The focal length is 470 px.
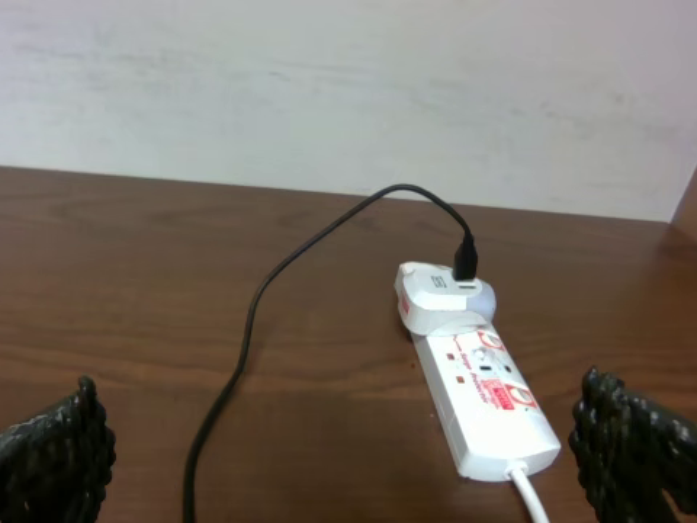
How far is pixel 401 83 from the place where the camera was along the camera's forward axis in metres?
0.559

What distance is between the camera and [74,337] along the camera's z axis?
0.333m

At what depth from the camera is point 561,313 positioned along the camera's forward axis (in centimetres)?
44.3

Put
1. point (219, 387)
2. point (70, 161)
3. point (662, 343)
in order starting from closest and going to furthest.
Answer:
point (219, 387) < point (662, 343) < point (70, 161)

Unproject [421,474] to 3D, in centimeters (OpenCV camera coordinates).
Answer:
(4.3, 12.5, 27.7)

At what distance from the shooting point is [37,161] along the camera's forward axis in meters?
0.562

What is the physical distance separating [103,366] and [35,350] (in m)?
0.052

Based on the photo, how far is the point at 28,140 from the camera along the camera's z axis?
1.796 feet

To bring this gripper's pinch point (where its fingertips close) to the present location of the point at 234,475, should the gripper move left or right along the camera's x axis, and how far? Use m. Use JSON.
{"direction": "left", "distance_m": 0.060}

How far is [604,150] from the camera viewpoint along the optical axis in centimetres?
62.8

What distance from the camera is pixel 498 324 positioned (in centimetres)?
41.7

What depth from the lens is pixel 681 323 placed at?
0.455m

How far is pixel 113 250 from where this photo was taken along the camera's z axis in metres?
0.437

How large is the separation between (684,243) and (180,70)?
26.13 inches

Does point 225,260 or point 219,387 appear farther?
point 225,260

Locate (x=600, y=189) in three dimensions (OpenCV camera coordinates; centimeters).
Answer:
(34.6, -9.9, 65.7)

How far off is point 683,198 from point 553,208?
18.0 cm

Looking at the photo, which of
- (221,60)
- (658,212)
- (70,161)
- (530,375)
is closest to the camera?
(530,375)

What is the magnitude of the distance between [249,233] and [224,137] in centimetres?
14.9

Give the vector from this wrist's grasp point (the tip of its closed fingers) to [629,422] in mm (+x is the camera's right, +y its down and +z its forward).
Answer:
(50, -8, -16)

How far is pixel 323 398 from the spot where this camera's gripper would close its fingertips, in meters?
0.230

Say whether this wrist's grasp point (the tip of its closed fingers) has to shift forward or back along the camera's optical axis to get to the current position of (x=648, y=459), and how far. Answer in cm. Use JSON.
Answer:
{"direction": "back", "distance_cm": 2.2}

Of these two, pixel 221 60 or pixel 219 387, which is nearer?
pixel 219 387

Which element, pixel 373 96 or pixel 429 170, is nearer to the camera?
pixel 373 96

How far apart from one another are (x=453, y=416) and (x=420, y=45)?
42.1cm

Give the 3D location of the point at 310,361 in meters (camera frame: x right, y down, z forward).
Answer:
(-0.028, 0.073, 0.346)

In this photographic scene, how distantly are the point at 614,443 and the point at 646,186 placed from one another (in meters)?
0.700
